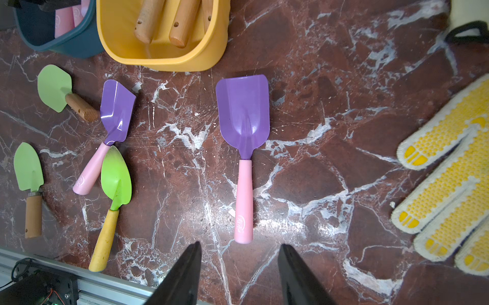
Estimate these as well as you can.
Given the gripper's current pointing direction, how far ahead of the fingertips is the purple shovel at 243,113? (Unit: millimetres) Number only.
165
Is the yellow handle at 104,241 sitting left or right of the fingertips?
left
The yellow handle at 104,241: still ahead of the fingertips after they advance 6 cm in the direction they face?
Yes
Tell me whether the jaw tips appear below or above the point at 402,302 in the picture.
Above
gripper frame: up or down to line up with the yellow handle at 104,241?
down
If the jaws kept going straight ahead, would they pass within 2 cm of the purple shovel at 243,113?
No
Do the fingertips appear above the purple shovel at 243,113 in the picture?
No
